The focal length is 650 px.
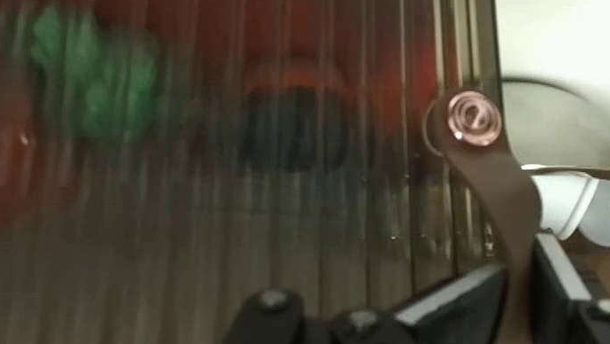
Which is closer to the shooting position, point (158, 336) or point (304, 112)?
point (158, 336)

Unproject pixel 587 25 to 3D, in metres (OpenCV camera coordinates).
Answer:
(0.132, -0.069, 0.294)

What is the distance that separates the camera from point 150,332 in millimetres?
139

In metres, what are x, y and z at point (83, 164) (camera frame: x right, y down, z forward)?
(-0.047, -0.001, 0.147)

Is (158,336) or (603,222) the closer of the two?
(158,336)

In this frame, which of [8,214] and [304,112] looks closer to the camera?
[8,214]

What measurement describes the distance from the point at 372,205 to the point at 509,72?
8.29 inches

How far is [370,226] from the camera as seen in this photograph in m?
0.160

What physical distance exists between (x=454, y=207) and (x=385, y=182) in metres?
0.019

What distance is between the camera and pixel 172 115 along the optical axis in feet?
0.513

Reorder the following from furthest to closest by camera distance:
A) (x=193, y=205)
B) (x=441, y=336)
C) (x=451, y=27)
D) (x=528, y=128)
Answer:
(x=528, y=128) → (x=451, y=27) → (x=193, y=205) → (x=441, y=336)

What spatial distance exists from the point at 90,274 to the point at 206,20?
6.7cm

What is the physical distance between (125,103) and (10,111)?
0.074 ft

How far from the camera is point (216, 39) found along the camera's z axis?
16.6 centimetres

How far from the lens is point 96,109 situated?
0.152m

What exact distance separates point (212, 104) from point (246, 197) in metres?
0.024

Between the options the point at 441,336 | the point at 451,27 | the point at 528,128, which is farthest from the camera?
the point at 528,128

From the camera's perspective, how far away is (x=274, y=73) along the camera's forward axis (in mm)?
167

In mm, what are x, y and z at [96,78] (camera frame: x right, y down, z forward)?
(-46, -21, 155)

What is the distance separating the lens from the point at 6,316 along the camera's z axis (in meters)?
0.133

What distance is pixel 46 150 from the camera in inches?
5.77

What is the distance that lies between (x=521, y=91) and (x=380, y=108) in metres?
0.189

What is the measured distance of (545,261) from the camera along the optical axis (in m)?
0.142
